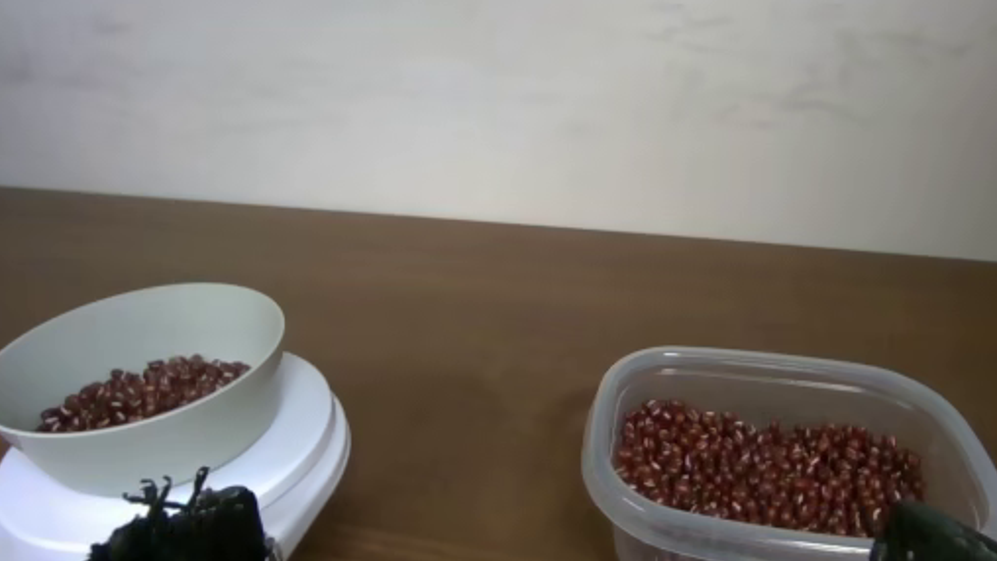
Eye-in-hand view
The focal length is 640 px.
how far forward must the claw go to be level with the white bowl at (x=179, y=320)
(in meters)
Roughly 0.226 m
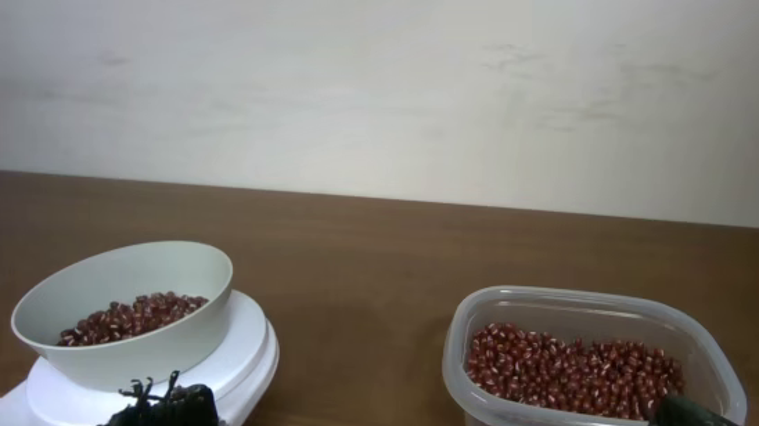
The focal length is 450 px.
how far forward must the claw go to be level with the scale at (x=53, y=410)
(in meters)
Roughly 0.124 m
